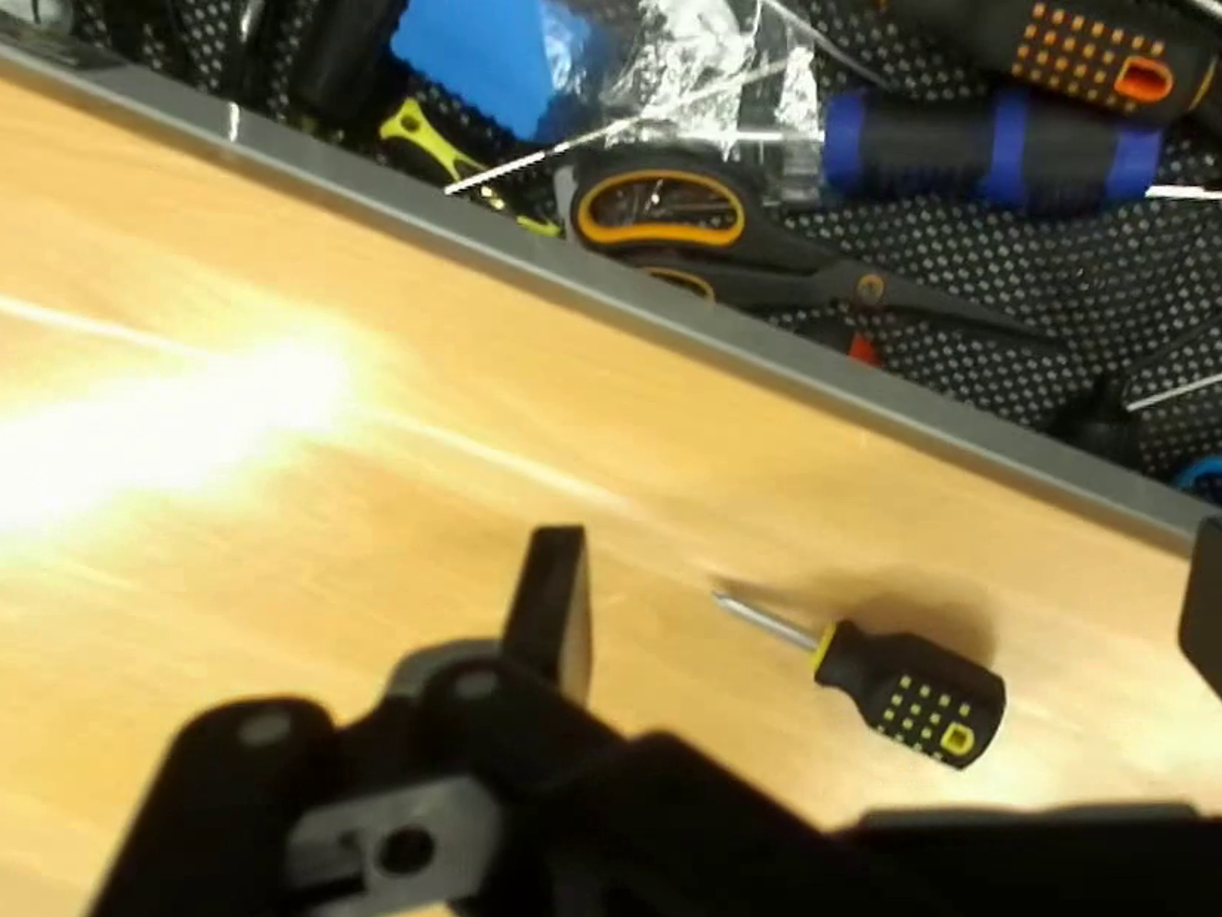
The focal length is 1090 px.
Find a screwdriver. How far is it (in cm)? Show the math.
Location: (919, 689)
Edge pixels: (714, 594), (996, 732)
Span in pixels = sqrt((996 - 714)^2 + (732 - 594)^2) = 314 px
True span: about 10.0 cm
Depth = focal length * true span / span in pixels = 1090 * 10.0 / 314 = 34.7 cm
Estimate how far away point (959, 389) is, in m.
0.456
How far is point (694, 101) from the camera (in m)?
0.406
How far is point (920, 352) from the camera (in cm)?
44.8
